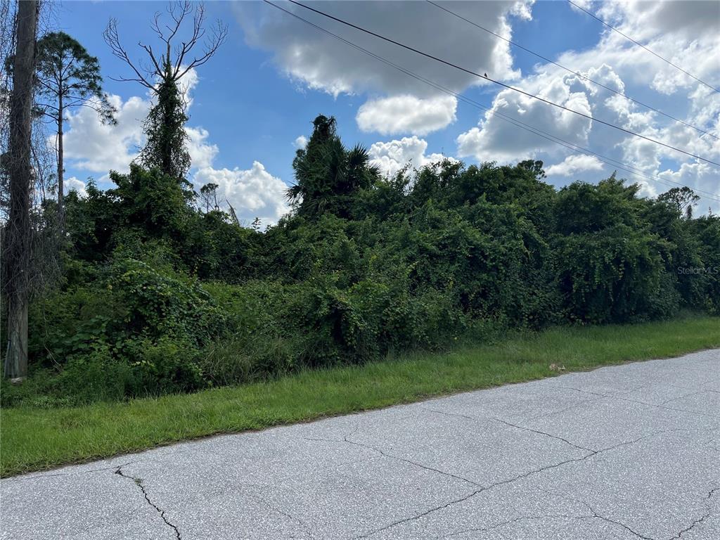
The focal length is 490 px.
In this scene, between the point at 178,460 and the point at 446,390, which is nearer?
the point at 178,460

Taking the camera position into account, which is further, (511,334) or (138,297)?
(511,334)

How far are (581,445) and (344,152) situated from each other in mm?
19871

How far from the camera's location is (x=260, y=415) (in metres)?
5.77

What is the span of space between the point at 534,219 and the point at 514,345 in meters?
6.90

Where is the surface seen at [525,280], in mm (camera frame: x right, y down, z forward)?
(5066, 333, 15055)

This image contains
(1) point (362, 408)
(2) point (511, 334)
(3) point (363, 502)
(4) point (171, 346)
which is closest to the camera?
(3) point (363, 502)

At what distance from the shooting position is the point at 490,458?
4.52 metres

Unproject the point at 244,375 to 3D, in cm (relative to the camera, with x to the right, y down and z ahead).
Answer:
(-195, 177, 830)

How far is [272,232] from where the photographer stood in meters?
18.7

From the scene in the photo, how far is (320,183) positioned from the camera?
900 inches

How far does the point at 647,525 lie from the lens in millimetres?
3312

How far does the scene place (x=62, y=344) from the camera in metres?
8.45

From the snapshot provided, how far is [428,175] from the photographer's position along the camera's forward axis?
758 inches

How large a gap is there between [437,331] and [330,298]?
3.00 m

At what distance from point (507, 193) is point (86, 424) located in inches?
623

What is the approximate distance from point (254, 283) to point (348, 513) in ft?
36.9

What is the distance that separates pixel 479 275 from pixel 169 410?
10201mm

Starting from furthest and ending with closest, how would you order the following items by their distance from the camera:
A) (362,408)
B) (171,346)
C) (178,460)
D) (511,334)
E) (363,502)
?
(511,334), (171,346), (362,408), (178,460), (363,502)

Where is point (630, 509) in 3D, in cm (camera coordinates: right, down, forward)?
(194, 172, 353)

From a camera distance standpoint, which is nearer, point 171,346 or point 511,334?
point 171,346

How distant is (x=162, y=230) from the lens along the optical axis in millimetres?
15797

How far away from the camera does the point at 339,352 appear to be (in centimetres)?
975
